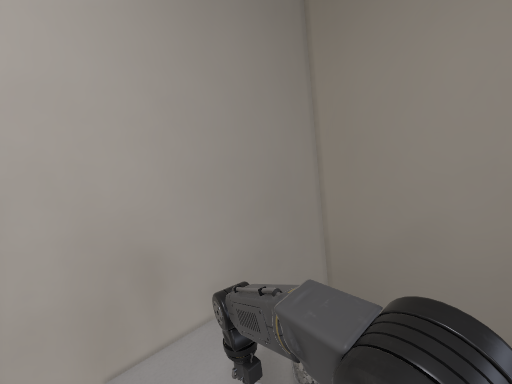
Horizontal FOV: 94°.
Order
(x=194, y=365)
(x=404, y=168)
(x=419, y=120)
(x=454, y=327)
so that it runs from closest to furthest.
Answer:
(x=454, y=327) → (x=194, y=365) → (x=419, y=120) → (x=404, y=168)

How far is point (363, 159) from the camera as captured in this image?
1.159 m

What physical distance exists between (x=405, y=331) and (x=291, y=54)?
1290mm

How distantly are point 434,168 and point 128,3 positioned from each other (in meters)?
1.210

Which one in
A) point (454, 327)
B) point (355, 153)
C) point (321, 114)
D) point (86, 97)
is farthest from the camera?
point (321, 114)

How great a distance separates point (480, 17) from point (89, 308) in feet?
4.940

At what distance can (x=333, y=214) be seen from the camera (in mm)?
1344

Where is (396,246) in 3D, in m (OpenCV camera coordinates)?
(0.651, 0.253, 1.117)

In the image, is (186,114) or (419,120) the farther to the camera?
(419,120)

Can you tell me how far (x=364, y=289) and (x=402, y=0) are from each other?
4.288 feet

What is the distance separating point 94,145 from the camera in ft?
2.243

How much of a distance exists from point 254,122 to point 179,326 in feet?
2.798

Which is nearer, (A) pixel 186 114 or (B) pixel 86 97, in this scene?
(B) pixel 86 97

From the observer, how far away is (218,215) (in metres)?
0.953

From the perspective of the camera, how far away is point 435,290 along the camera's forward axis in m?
1.029

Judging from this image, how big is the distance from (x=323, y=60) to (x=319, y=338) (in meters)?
1.318

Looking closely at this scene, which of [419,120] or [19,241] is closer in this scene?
[19,241]

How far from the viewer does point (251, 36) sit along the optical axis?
1.031m

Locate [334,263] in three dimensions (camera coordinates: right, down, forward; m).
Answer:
(0.456, 0.415, 1.400)

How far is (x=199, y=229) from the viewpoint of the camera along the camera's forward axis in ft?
2.959

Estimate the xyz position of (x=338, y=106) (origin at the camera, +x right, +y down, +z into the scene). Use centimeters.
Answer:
(41.2, -42.7, 120.4)

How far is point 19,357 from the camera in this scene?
597 mm

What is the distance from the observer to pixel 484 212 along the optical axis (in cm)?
86.3
